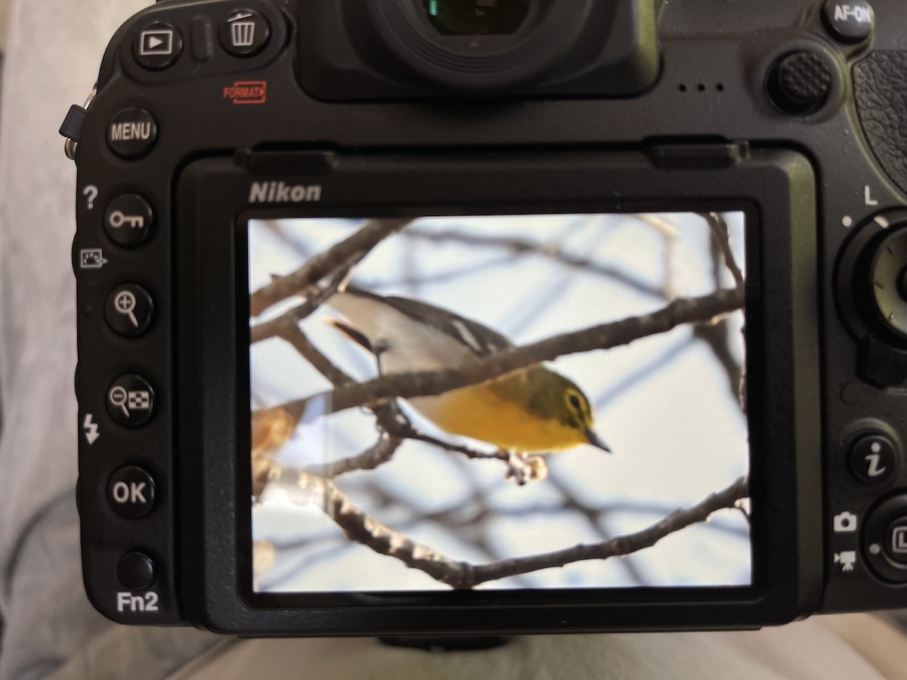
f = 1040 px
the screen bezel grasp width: 0.082 metres
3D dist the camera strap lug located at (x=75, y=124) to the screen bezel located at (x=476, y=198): 0.055 metres
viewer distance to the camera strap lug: 0.140 metres
